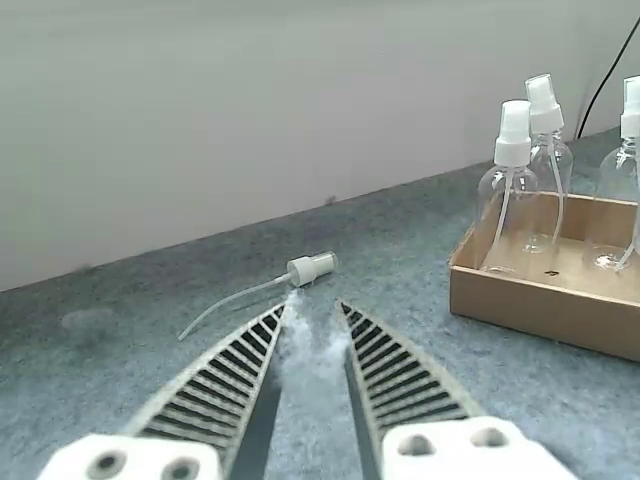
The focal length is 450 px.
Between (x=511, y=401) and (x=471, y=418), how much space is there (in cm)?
20.7

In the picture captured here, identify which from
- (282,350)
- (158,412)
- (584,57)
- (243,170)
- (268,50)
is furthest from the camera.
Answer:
(584,57)

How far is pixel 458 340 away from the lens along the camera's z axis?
12.22 inches

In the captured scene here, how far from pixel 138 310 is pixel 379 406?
333 millimetres

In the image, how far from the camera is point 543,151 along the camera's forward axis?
0.355 metres

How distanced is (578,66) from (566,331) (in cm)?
45.3

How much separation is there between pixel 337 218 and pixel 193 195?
15.3 cm

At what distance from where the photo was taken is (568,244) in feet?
1.310

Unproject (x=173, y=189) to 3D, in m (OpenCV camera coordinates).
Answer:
(-0.147, -0.050, 0.452)

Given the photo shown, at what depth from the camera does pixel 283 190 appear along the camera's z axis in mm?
500

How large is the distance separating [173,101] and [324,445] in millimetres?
325

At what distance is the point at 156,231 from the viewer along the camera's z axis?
46.3 centimetres

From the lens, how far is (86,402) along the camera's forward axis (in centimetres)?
29.5

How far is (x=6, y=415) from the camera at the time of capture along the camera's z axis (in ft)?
0.956

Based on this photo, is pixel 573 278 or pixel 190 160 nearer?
pixel 573 278

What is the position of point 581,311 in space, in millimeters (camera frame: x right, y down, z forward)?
(161, 44, 280)

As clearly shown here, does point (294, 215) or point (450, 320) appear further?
point (294, 215)

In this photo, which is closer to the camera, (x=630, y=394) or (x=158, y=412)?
(x=158, y=412)

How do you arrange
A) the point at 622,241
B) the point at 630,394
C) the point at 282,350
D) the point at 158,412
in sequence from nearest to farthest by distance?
the point at 158,412
the point at 282,350
the point at 630,394
the point at 622,241

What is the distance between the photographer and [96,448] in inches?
2.94

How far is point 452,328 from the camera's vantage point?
322mm

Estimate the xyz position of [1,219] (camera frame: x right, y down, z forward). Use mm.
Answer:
(-285, -18, 403)

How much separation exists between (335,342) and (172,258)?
1.228 feet
